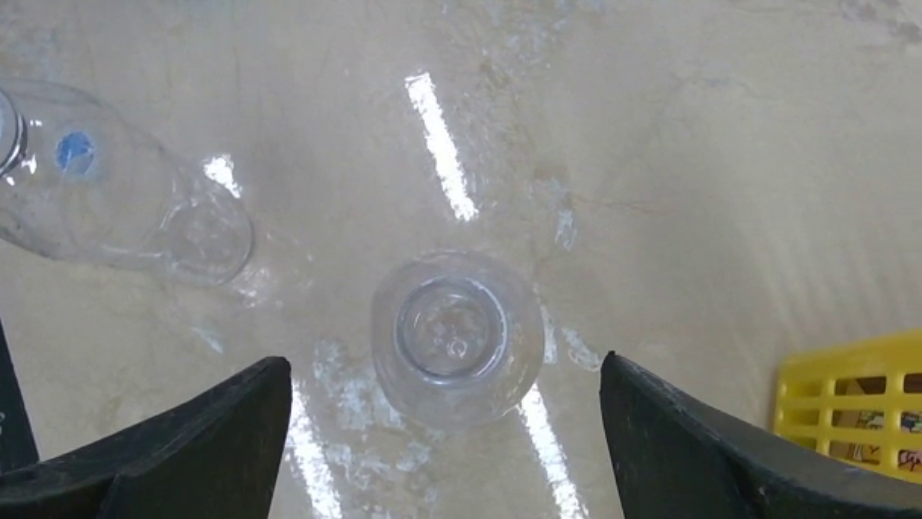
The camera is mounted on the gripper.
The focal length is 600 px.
Measuring the labelled bottle at <53, 173>'s sideways offset from the gripper along the camera's left-to-right axis, is it positive or negative?
A) negative
B) positive
=> A
Once the photo is flipped left to right, which side of the frame holds the yellow basket at <849, 401>, right or left?
A) left
B) right
=> A
Suppose the left side of the image were blacked out. Would the labelled bottle at <53, 173> be hidden?
A) yes
B) no
=> A
